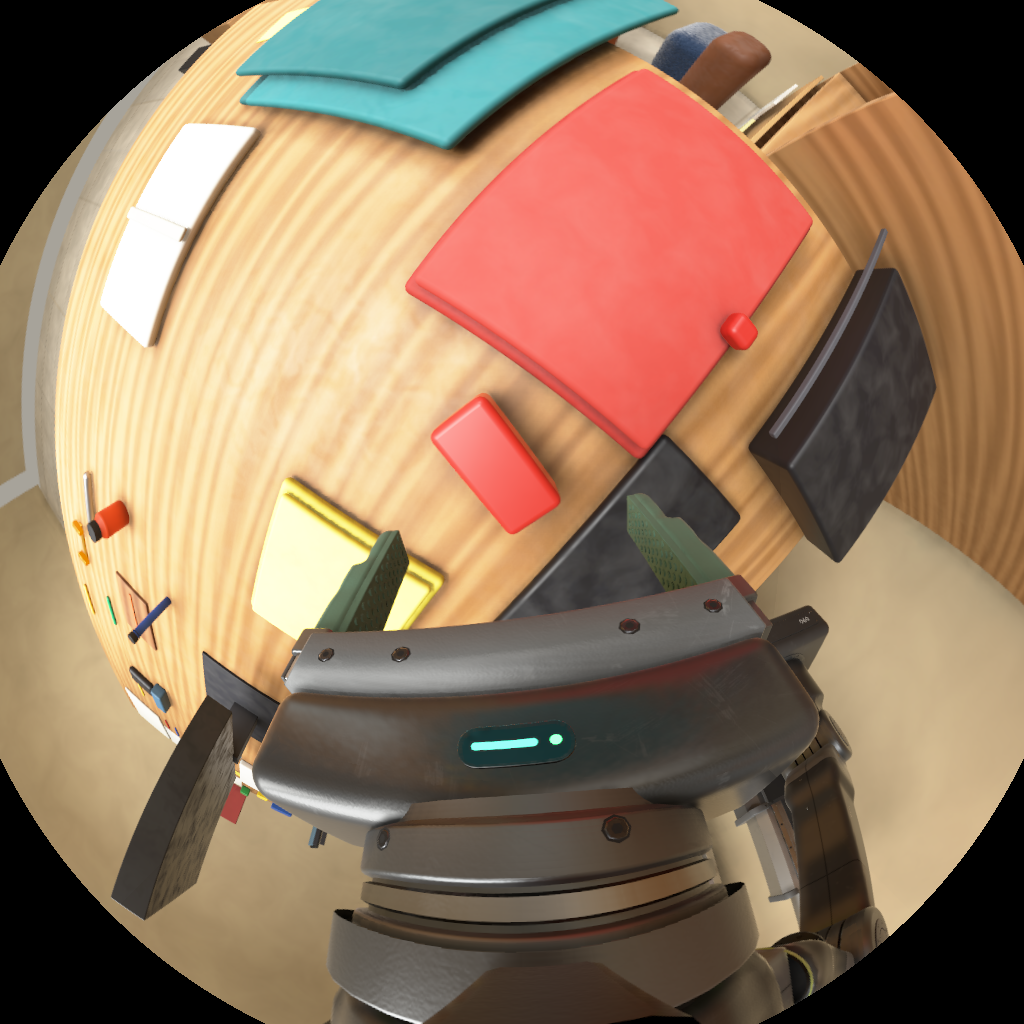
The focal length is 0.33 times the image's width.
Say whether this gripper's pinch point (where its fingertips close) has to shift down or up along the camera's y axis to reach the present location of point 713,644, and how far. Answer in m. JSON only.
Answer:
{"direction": "down", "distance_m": 0.018}

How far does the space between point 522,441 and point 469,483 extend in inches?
2.35

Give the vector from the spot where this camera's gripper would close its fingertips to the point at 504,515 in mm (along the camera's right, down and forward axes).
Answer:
(-8, -6, 139)

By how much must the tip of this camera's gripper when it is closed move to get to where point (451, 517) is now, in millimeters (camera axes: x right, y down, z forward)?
(-65, -3, 194)

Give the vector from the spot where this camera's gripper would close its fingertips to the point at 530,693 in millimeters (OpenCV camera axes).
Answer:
(2, 24, -107)

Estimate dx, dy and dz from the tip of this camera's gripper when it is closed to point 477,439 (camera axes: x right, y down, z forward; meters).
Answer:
(-0.029, -0.068, 0.110)

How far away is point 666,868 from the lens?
0.077 feet

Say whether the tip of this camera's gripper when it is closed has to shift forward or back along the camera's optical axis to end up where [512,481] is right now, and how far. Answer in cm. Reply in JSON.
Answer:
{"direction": "forward", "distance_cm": 12.6}

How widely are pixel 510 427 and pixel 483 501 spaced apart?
68 millimetres

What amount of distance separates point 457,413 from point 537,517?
0.375ft

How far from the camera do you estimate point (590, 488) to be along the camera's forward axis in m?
0.35

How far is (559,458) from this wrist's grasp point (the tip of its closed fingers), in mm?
186

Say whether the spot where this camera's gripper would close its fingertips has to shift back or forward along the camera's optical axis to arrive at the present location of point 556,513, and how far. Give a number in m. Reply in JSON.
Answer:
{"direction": "forward", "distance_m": 0.194}

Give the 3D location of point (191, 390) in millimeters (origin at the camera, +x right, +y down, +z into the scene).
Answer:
(-406, -154, 278)

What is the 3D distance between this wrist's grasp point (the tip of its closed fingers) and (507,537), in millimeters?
206

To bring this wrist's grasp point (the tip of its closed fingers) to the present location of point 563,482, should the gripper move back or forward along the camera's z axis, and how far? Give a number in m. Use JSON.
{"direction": "forward", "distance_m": 0.180}

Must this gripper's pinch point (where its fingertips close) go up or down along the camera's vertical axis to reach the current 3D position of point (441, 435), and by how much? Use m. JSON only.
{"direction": "up", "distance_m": 0.072}

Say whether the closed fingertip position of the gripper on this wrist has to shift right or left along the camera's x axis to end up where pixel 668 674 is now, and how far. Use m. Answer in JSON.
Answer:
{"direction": "right", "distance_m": 0.027}

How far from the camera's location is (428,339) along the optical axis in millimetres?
282

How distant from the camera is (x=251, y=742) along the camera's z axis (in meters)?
0.66
